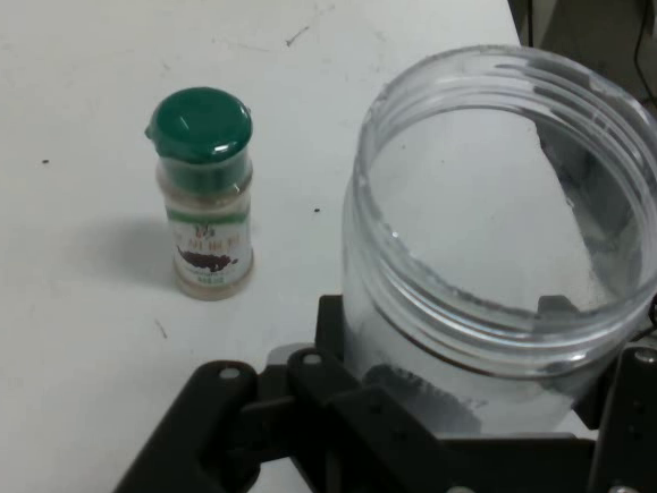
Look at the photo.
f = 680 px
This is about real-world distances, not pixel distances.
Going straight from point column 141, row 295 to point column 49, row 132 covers 119 mm.
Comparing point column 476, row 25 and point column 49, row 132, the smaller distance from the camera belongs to point column 49, row 132.
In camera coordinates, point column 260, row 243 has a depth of 346 mm.
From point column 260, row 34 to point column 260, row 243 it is 159 mm.
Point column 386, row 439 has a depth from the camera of 107 mm.
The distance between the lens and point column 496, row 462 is 114 mm.
